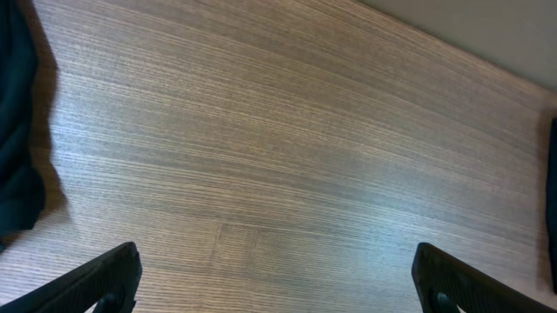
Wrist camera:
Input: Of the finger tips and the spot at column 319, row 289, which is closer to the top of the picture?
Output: the finger tips
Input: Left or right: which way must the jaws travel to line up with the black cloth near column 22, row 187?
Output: left
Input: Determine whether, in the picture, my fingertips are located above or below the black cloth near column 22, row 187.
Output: below
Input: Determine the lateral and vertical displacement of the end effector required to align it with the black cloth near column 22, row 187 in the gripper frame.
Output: 19.2 centimeters to the left, 4.0 centimeters down
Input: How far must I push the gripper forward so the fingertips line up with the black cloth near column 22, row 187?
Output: 10.7 centimeters
